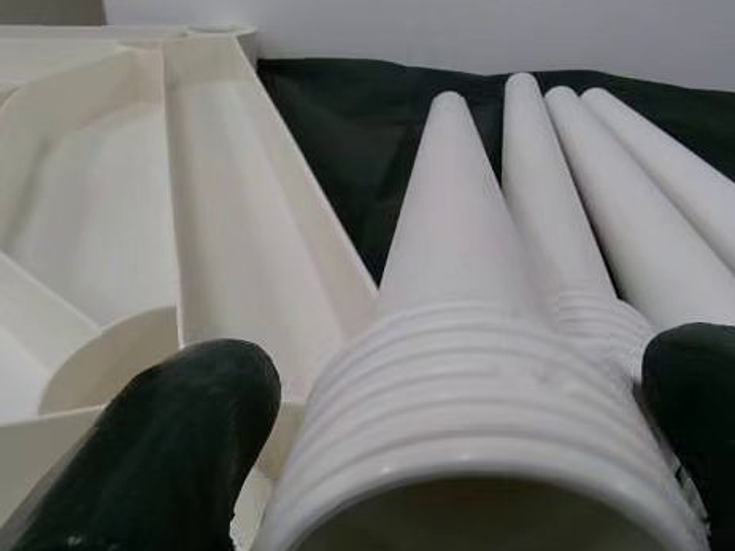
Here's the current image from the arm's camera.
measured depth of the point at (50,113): 36.7 cm
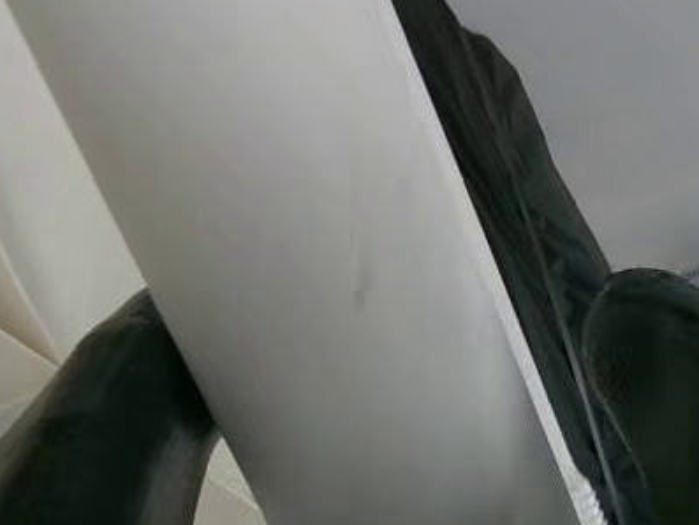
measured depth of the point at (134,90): 6.6 cm
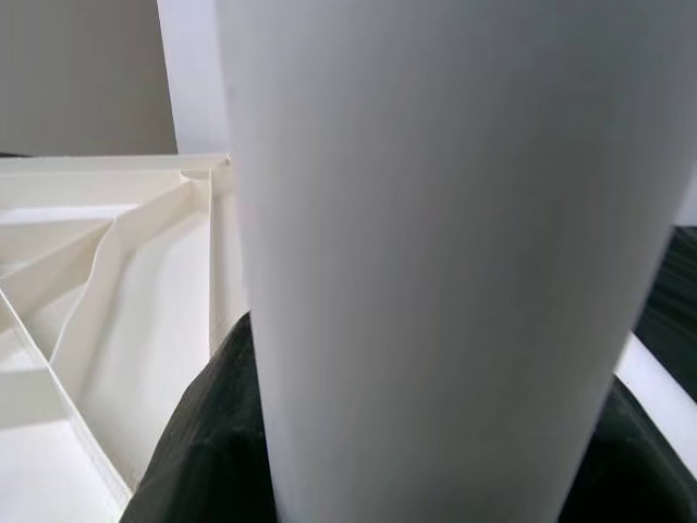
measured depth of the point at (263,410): 6.3 cm
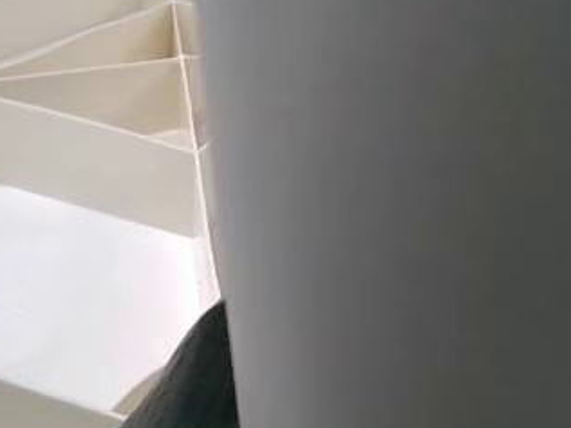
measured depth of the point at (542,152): 4.5 cm
